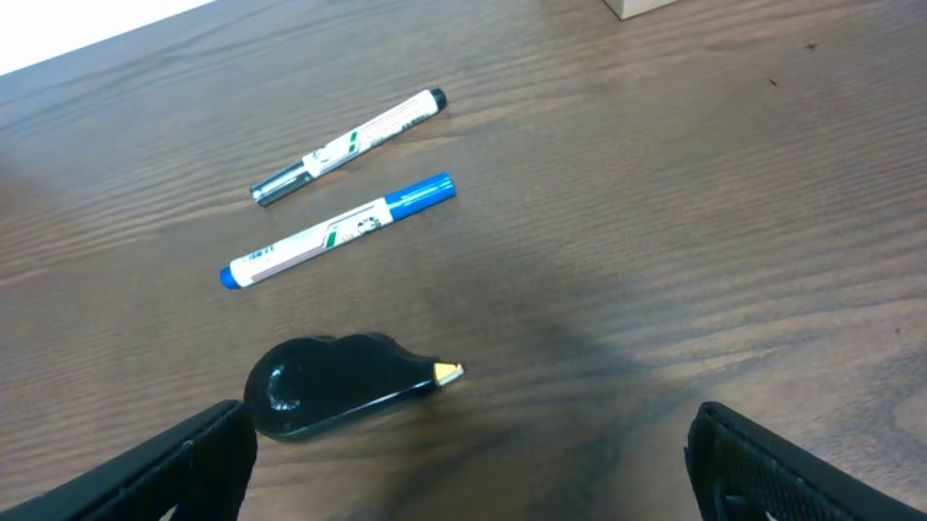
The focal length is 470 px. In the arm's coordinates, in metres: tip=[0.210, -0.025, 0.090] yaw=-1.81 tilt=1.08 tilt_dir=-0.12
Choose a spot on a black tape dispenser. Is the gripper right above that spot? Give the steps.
Black tape dispenser: pixel (336, 382)
Where the gripper would land: (522, 501)
Error right in the picture ≈ -0.075 m
Error up in the picture ≈ 0.046 m
Picture right, in the arm's axes = (cos(yaw), sin(yaw)) = (cos(-1.81), sin(-1.81)) = (-0.237, -0.972)
Picture up, in the arm's axes = (-sin(yaw), cos(yaw)) = (0.972, -0.237)
Move = error right · picture right + error up · picture up = -0.075 · (-0.237, -0.972) + 0.046 · (0.972, -0.237) = (0.062, 0.062) m
Target = tip + move = (0.210, -0.025) + (0.062, 0.062) = (0.272, 0.037) m
Length of the move = √(0.062² + 0.062²) = 0.088 m
Lined up (within 0.02 m)? 0.088 ≥ 0.02, so no
